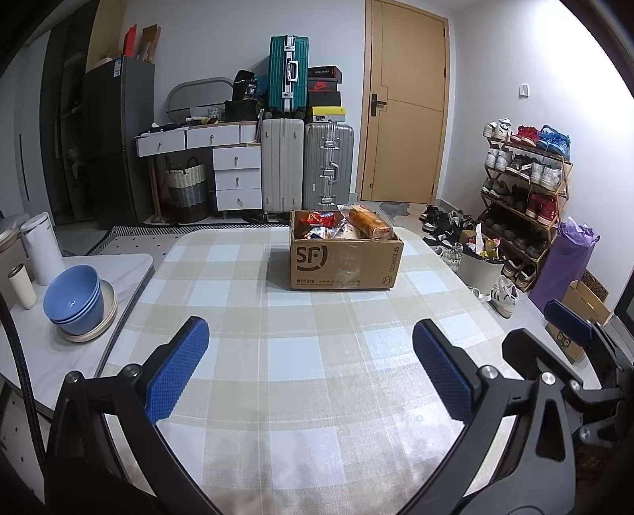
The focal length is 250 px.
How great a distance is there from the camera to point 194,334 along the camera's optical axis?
10.5 centimetres

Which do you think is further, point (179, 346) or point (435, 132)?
point (435, 132)

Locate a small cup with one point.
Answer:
(22, 287)

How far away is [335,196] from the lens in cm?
216.9

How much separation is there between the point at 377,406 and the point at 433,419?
9.6 cm

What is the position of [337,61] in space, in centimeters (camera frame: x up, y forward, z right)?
(204.9, 195.1, 21.9)

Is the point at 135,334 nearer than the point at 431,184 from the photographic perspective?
Yes

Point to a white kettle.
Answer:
(43, 249)

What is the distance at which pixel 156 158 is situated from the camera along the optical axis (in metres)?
1.884

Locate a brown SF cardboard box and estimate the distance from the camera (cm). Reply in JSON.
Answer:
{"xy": [344, 261], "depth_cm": 52.9}

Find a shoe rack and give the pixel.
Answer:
(525, 190)

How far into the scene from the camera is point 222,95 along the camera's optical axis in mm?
1927

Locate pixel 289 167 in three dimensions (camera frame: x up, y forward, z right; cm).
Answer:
(76.8, 198.8, -23.6)

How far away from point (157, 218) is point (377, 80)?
2.773 metres

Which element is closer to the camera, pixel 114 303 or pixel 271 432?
pixel 271 432

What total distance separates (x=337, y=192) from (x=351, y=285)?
1725 millimetres

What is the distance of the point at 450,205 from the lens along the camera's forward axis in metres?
2.757

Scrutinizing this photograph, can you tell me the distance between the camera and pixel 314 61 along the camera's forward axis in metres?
1.931

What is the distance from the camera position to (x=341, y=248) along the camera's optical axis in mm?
513

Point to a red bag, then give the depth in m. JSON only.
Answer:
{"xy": [317, 218], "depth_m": 0.631}

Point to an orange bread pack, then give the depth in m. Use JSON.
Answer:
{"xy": [369, 223], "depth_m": 0.556}

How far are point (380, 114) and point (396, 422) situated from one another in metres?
2.811

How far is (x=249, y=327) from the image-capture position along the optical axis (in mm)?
451
